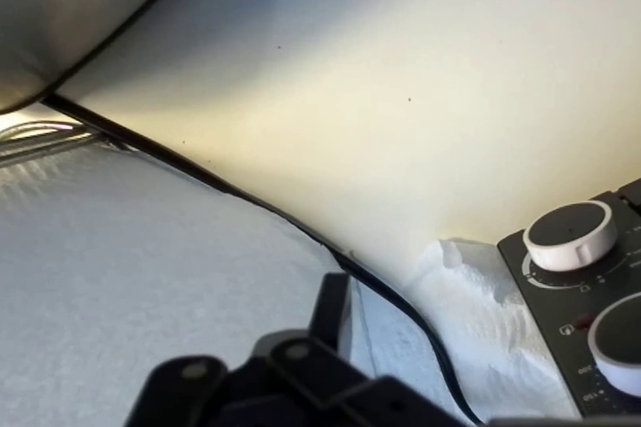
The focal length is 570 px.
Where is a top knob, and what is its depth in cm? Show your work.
Location: (571, 237)
Edges: (529, 251), (613, 223)
Size in the image = sqrt((613 - 529)^2 + (251 - 223)^2) = 89 px
Actual size ≈ 3.9 cm
Depth = focal length * actual size / size in the image = 570 * 3.9 / 89 = 25.0 cm
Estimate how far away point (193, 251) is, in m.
0.259
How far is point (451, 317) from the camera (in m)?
0.347
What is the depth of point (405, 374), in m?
0.367
